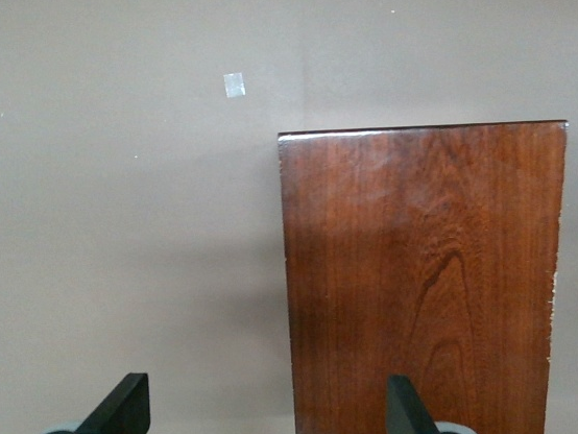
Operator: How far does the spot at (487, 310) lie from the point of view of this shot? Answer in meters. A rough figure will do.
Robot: 0.38 m from the camera.
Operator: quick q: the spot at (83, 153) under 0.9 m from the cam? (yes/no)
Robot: yes
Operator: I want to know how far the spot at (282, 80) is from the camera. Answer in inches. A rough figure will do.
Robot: About 22 in.
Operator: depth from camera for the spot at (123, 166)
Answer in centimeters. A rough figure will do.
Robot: That's 56 cm.
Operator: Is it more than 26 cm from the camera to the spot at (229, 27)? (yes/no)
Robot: yes
